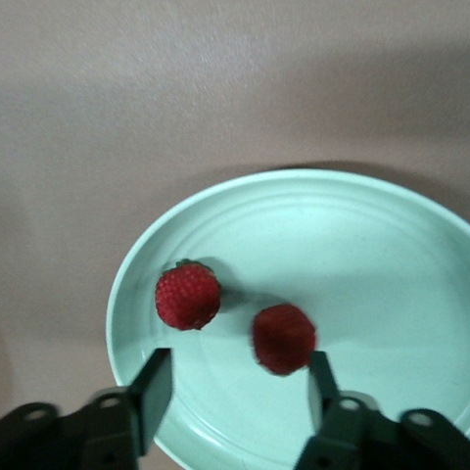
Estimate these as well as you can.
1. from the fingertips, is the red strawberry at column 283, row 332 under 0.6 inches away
No.
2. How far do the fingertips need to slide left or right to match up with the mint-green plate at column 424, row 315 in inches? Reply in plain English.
Best guess: 3 inches to the right.
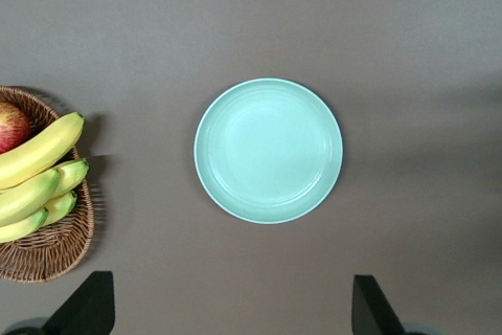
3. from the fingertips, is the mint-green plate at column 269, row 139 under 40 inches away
Yes.
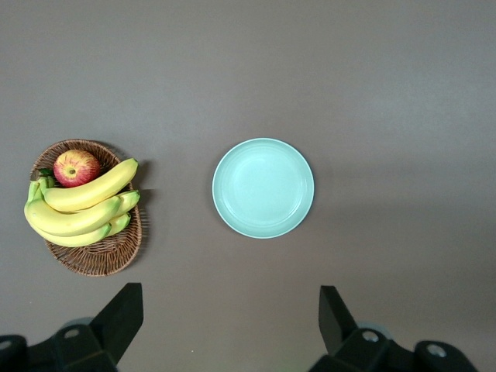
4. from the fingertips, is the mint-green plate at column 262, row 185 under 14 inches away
No.
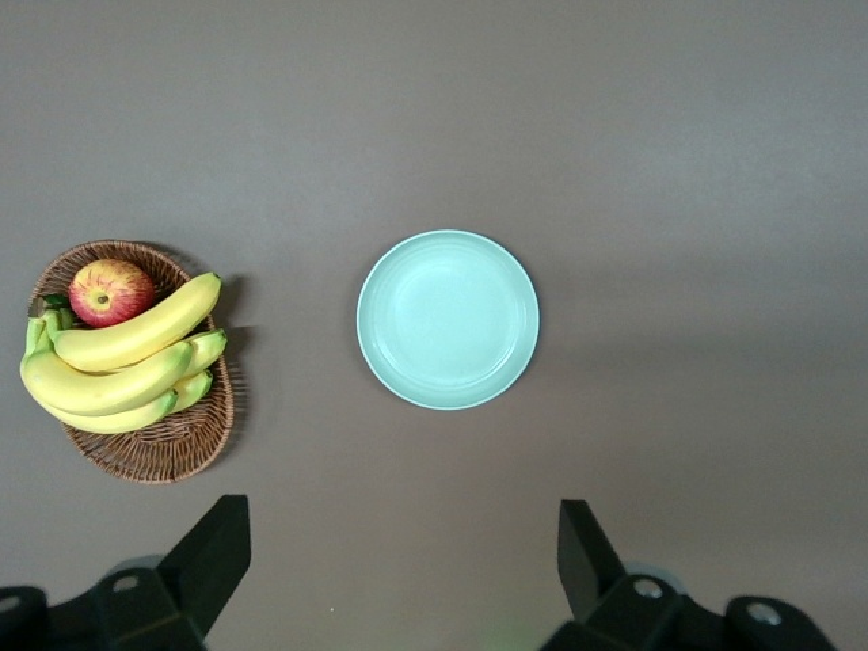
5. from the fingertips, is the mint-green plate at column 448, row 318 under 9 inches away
No.
